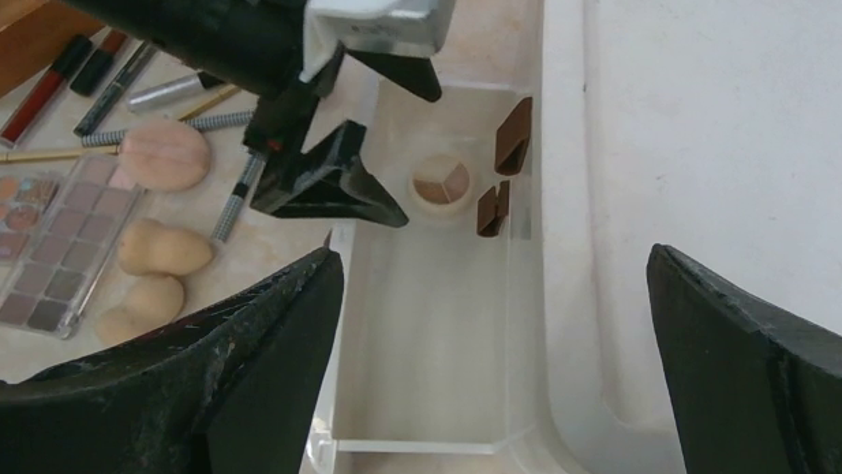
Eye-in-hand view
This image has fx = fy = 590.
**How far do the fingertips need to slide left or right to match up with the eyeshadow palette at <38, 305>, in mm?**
309 millimeters left

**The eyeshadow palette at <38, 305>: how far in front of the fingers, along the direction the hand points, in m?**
0.106 meters

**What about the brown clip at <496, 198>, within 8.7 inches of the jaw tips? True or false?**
true

